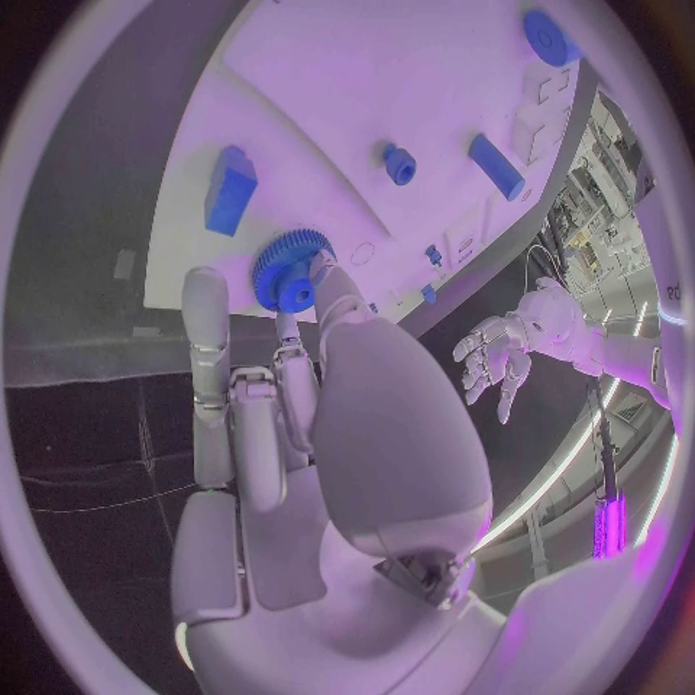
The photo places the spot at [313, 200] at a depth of 102 mm.
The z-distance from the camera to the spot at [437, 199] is 131 mm.
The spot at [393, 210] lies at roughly 121 mm from the camera.
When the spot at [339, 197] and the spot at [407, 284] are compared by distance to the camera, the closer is the spot at [339, 197].
